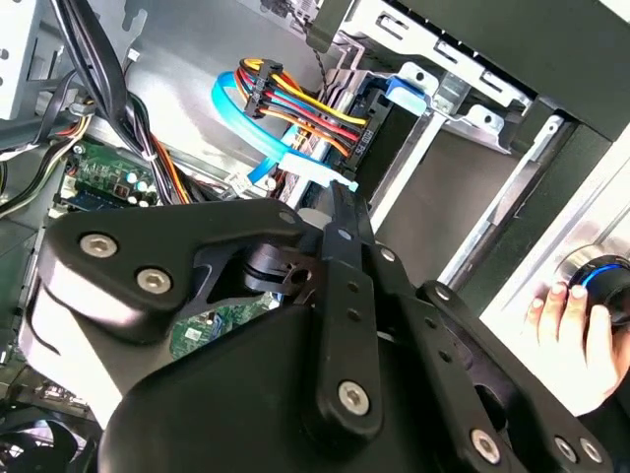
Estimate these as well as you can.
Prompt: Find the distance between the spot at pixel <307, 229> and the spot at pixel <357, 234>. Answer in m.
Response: Around 0.021 m.

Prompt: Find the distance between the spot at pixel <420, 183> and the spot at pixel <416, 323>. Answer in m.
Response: Around 0.220 m.

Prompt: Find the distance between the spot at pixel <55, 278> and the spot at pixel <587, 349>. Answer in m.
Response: Around 0.431 m.

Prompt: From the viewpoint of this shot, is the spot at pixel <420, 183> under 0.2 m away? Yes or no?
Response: No.

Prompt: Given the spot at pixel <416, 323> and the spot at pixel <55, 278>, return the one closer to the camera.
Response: The spot at pixel <55, 278>.

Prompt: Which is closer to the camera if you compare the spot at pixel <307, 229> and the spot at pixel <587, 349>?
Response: The spot at pixel <307, 229>.

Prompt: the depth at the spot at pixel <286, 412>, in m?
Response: Around 0.065 m.

